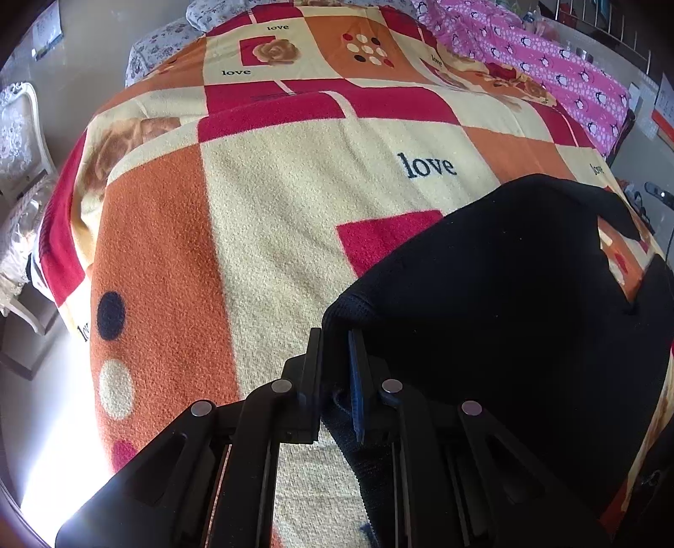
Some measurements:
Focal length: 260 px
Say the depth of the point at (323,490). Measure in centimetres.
9 centimetres
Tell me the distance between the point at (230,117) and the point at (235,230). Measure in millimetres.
117 millimetres
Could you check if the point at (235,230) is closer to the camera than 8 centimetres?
no
